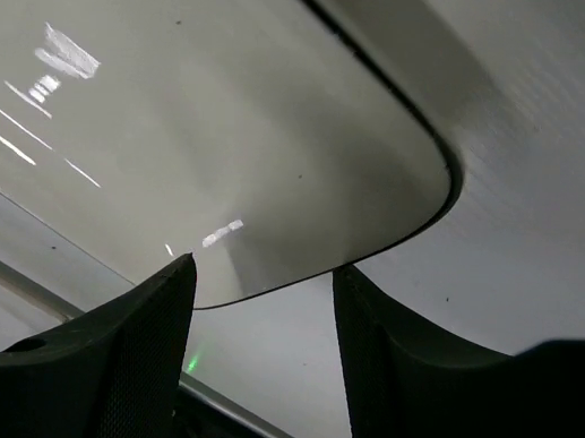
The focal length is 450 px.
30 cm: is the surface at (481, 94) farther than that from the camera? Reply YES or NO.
NO
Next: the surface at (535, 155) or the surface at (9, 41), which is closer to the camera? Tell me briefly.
The surface at (535, 155) is nearer.
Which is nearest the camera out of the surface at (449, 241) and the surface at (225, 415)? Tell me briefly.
It's the surface at (449, 241).
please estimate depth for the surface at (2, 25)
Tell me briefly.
14.7 cm or so.
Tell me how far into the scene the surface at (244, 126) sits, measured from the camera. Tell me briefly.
Somewhere near 14.9 cm.
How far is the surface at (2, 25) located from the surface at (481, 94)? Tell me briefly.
approx 15.7 cm
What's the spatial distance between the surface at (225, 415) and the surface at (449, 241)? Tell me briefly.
About 25.4 cm.
